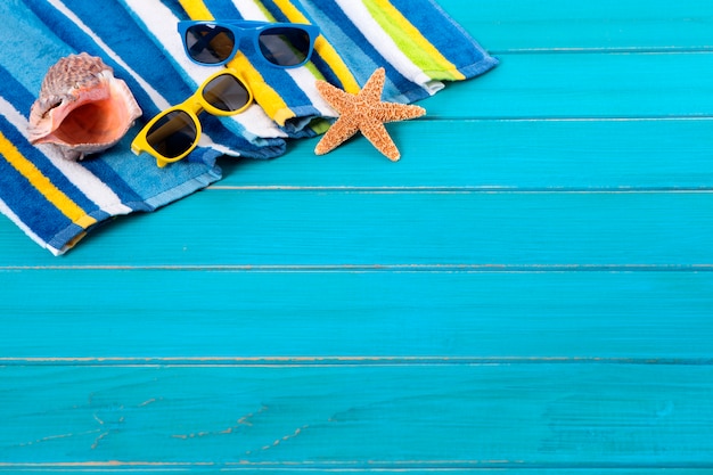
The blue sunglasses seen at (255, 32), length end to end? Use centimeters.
14.3 centimeters

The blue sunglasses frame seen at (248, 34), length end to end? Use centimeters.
14.2 centimeters

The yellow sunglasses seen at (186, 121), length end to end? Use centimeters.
13.2 centimeters

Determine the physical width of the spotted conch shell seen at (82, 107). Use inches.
4.4 inches

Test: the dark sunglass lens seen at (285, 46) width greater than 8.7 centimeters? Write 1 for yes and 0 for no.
0

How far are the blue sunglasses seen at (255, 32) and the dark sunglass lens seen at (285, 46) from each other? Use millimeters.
40 millimeters

